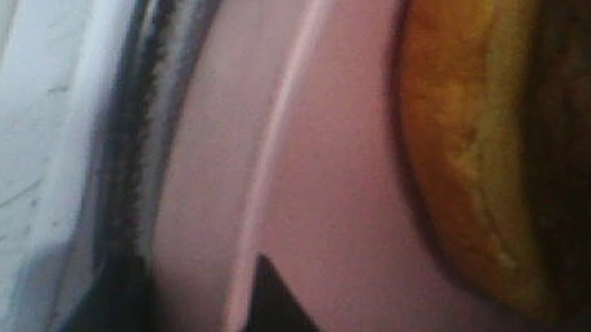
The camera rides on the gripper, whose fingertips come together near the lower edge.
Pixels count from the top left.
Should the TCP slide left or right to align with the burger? right
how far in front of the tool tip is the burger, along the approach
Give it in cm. 3.5
